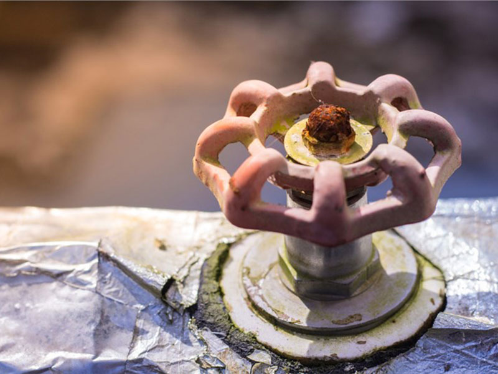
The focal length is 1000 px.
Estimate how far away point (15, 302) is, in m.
0.298
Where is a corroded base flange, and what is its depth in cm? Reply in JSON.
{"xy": [330, 315], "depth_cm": 28.3}
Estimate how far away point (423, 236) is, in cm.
31.7
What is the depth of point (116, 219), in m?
0.329
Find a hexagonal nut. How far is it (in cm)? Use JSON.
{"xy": [328, 283], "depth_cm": 28.3}
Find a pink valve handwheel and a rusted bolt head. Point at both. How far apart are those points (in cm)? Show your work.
Pink valve handwheel: pixel (328, 176), depth ≈ 24.0 cm
Rusted bolt head: pixel (328, 129), depth ≈ 25.7 cm
Gap in the image plane ≈ 1.2 cm
Depth gap = 25.7 - 24.0 = 1.7 cm
Straight-line distance = sqrt(gap in the image plane^2 + depth gap^2) = sqrt(1.2^2 + 1.7^2) = 2.1 cm
